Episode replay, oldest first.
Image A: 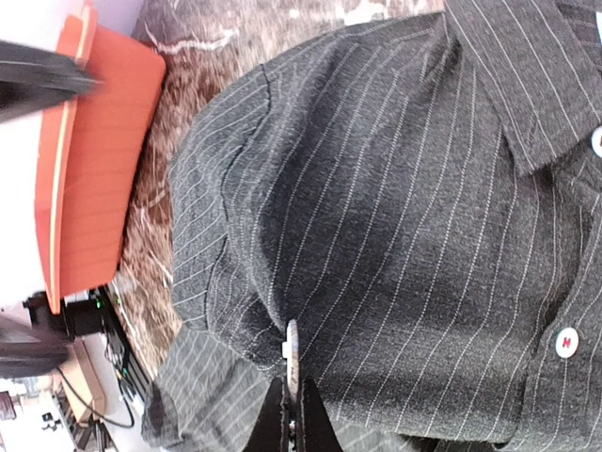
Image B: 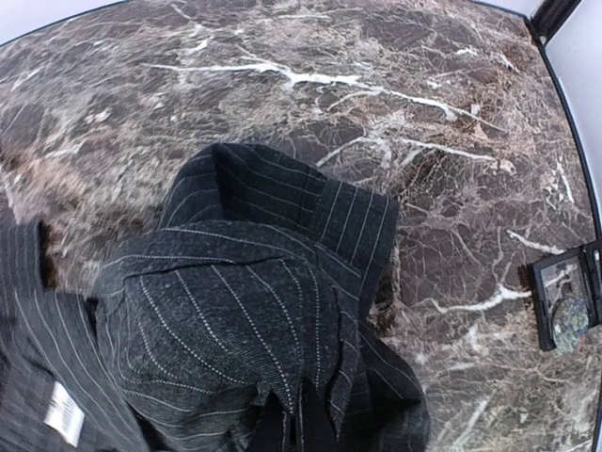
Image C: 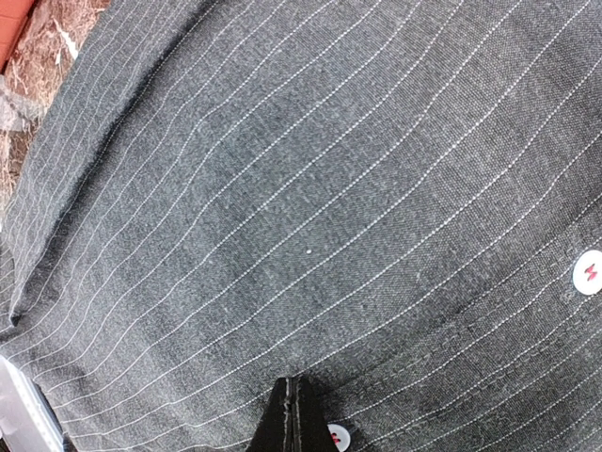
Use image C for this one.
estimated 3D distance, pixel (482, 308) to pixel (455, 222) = 25 millimetres
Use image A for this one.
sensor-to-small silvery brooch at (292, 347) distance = 95 millimetres
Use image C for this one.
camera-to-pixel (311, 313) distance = 90 millimetres
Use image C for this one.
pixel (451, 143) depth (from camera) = 77 millimetres
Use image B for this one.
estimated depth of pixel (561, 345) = 171 millimetres
